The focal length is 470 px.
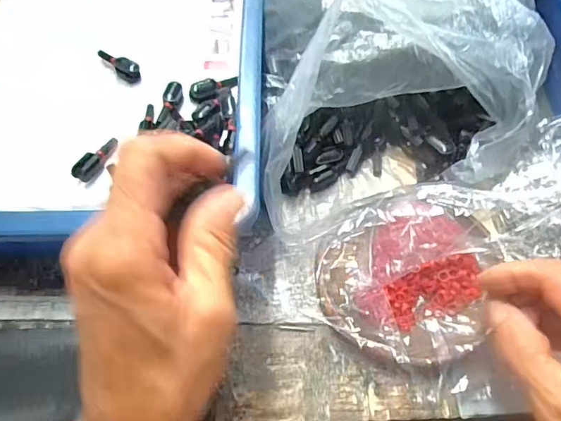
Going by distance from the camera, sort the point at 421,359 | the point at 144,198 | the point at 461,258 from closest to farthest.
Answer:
1. the point at 144,198
2. the point at 421,359
3. the point at 461,258

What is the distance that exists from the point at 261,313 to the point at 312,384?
54 mm

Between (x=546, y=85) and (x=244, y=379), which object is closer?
(x=244, y=379)

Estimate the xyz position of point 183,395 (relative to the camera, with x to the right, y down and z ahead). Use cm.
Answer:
(-3.3, 6.4, 16.1)

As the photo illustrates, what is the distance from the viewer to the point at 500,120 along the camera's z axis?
0.319m

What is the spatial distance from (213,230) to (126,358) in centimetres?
5.6

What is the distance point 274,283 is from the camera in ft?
1.027

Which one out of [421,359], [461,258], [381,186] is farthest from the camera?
[381,186]

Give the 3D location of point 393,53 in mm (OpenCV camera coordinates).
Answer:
(71, -99, 304)

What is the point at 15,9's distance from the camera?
1.445ft

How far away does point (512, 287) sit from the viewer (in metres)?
0.235

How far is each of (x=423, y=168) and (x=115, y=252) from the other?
25.1cm

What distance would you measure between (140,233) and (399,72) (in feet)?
0.722

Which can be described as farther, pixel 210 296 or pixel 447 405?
pixel 447 405

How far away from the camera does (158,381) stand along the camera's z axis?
0.158m

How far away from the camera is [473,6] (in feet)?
0.963

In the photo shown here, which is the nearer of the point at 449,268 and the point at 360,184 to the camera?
the point at 449,268

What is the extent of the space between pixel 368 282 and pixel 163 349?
162 mm

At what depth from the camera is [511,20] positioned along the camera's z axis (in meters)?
0.307

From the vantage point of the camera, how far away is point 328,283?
292 mm

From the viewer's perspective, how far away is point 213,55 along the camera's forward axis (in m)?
0.407

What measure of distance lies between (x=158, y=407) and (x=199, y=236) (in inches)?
2.49

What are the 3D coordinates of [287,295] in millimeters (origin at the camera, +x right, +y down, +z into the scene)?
(5, 55, 308)
